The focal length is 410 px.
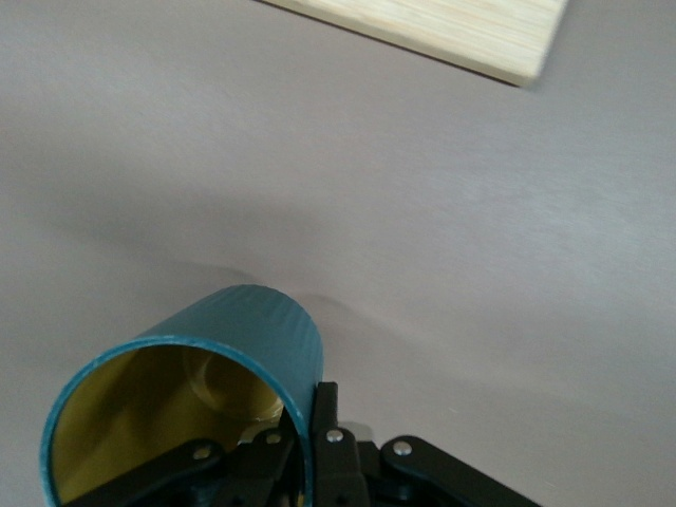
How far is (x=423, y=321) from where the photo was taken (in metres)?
0.252

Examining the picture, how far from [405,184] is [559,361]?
0.145 meters

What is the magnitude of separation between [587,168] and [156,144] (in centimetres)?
25.3

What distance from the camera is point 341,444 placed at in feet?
0.373

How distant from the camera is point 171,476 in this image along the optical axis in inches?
3.90

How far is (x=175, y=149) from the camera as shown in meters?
0.239

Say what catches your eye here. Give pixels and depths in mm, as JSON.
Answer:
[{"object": "cup", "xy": [248, 338], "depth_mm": 134}]

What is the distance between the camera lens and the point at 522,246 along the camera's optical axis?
245 millimetres

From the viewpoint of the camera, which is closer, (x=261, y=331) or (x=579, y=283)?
(x=261, y=331)

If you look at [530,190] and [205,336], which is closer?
[205,336]

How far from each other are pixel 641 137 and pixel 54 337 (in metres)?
0.376

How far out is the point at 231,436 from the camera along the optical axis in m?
0.199

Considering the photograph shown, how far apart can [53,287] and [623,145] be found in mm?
354

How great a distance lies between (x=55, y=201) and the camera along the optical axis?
0.245 meters

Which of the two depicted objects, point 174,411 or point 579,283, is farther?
point 579,283

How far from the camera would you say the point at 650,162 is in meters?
0.236

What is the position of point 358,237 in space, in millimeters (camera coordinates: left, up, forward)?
(-11, 11, 248)

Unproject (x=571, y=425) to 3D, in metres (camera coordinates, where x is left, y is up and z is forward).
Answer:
(-0.146, -0.107, 0.255)
